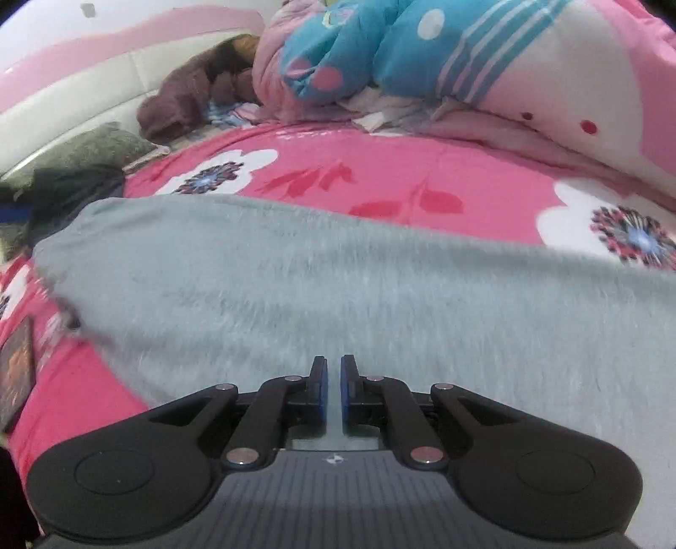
I'd like to know the distance between the grey-green pillow at (93, 148) and the pink flowered bedsheet at (380, 169). Use cm. -> 71.9
Say the depth of the pink flowered bedsheet at (380, 169). Use cm. -> 38.7
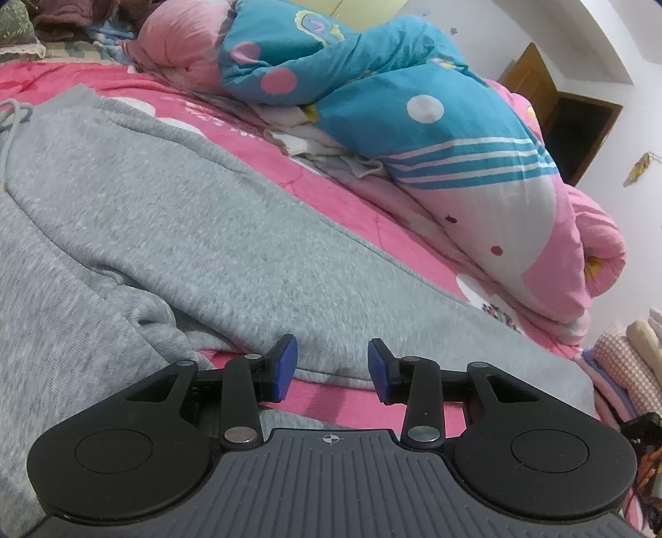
I'd like to know the distance between the pink bed sheet at (339, 207) and the grey sweatpants at (186, 232). Use cm. -> 27.1
Say the depth of the pink bed sheet at (339, 207). Use cm. -> 43.1
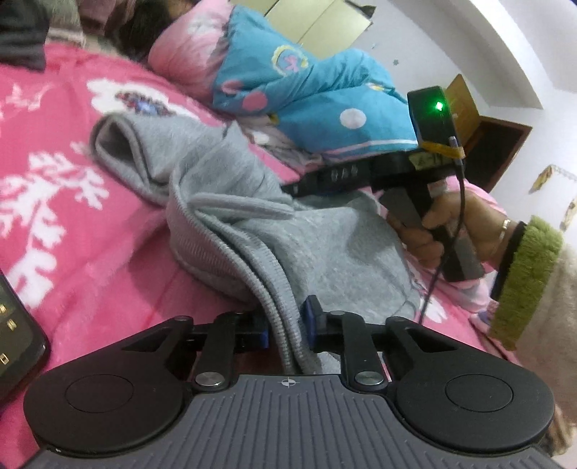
I'd like to know the distance between the bunched blue quilt at (317, 90) and the ribbed hem at (277, 307). Use cm. -> 64.2
Say the depth of the ribbed hem at (277, 307). Use cm. -> 11.5
